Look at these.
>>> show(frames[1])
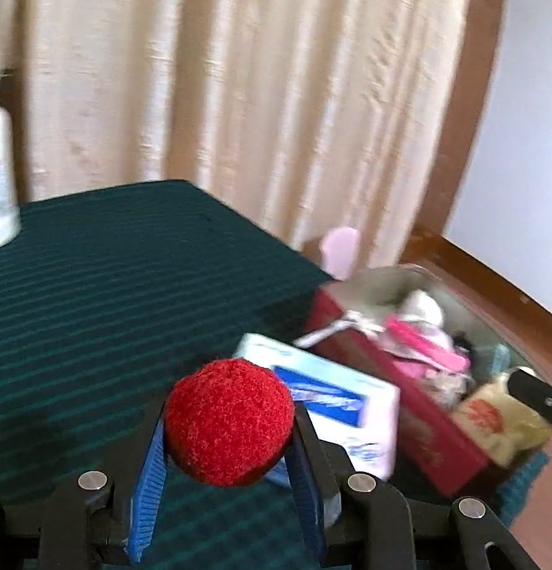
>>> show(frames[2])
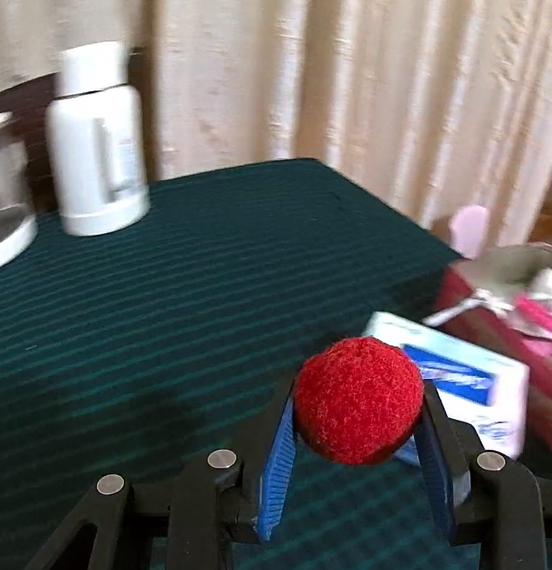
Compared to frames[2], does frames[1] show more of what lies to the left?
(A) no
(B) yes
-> A
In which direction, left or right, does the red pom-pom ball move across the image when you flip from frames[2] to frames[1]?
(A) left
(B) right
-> A
